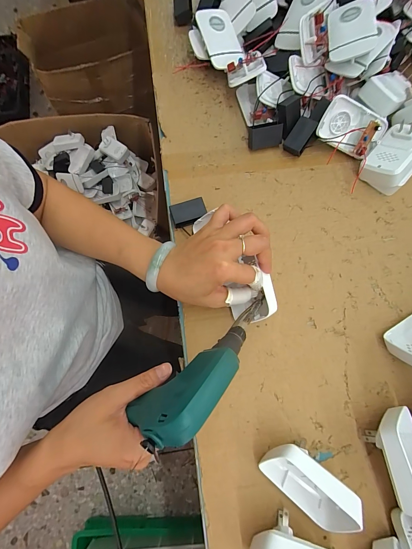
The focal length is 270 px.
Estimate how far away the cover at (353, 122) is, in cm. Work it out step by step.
Endpoints: (324, 111), (377, 143)
Physical span ≈ 9.0 cm
Span in the image = sqrt((377 - 324)^2 + (143 - 111)^2) = 62 px
Distance = focal length * physical span / span in the image = 270 * 9.0 / 62 = 39.2 cm
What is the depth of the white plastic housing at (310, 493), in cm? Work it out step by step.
Endpoints: (271, 449), (360, 532)
Physical span ≈ 12.8 cm
Span in the image = sqrt((360 - 271)^2 + (532 - 449)^2) = 122 px
Distance = focal length * physical span / span in the image = 270 * 12.8 / 122 = 28.3 cm
